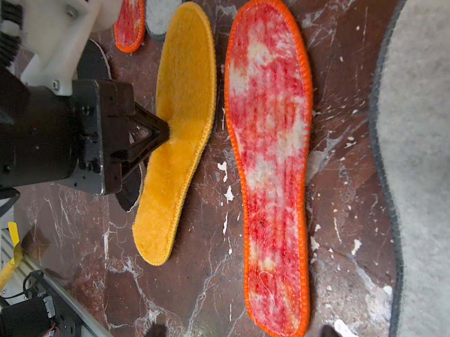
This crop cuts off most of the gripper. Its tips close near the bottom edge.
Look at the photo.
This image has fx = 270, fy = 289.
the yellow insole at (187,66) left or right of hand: left
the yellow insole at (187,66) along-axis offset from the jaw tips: 20.0 cm
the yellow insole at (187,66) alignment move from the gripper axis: 4.8 cm to the left / 6.5 cm up
